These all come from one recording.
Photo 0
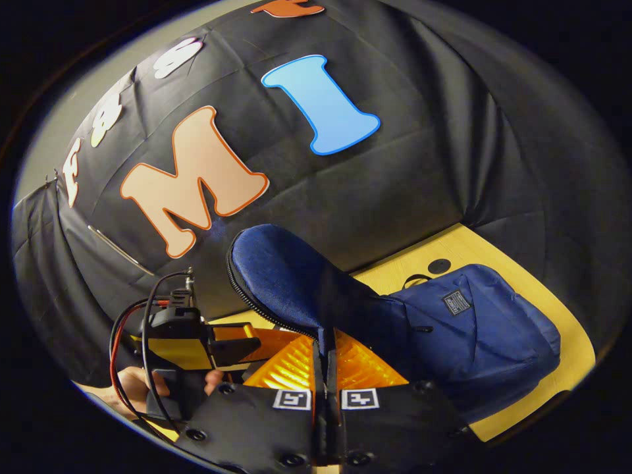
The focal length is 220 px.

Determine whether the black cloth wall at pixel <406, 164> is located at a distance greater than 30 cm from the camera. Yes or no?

yes

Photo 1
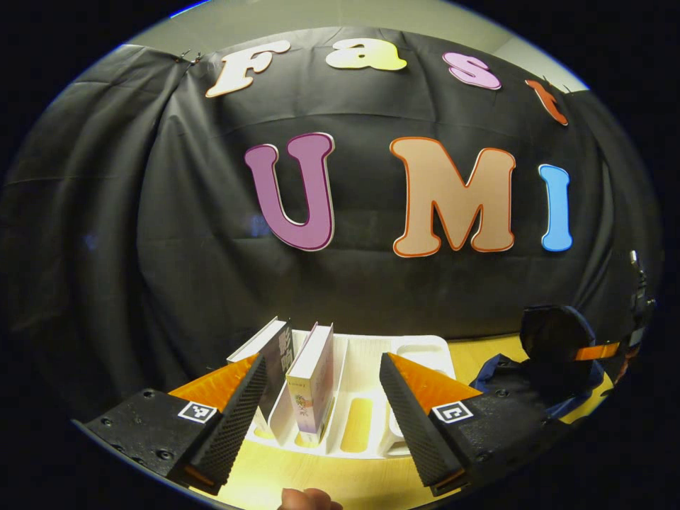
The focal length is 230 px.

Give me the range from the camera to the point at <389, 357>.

about 13.2 cm

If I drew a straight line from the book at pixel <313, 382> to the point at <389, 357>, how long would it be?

about 14.8 cm

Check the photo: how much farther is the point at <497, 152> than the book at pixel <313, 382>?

about 19.9 cm

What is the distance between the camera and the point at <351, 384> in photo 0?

about 7.2 cm

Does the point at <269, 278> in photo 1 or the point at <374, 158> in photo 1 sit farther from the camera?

the point at <269, 278> in photo 1

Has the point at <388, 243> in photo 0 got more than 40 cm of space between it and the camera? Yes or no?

yes

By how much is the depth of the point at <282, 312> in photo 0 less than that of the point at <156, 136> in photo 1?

34.3 cm

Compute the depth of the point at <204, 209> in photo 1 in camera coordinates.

about 57.9 cm

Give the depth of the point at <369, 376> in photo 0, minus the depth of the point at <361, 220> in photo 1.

-45.4 cm

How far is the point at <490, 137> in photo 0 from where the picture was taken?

about 34.7 cm

